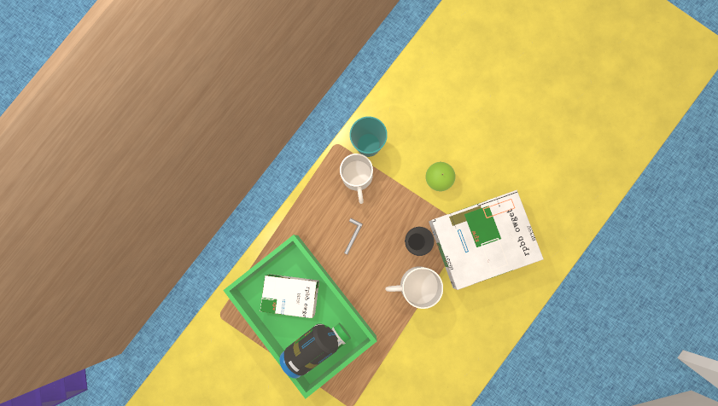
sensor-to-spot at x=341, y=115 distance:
7.2ft.
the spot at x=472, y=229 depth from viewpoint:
3.9ft.
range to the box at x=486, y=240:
3.8ft.
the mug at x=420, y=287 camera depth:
4.0ft.
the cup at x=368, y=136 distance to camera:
4.1ft.
